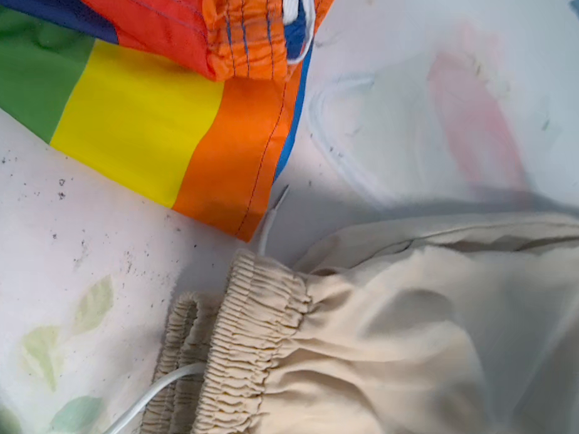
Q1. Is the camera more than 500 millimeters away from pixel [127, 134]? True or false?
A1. False

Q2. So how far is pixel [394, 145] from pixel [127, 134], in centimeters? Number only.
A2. 21.2

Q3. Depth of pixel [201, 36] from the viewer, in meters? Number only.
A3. 0.193

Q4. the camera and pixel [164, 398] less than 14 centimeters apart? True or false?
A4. False

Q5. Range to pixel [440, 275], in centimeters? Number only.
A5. 30.6

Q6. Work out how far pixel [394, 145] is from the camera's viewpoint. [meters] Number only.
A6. 0.346

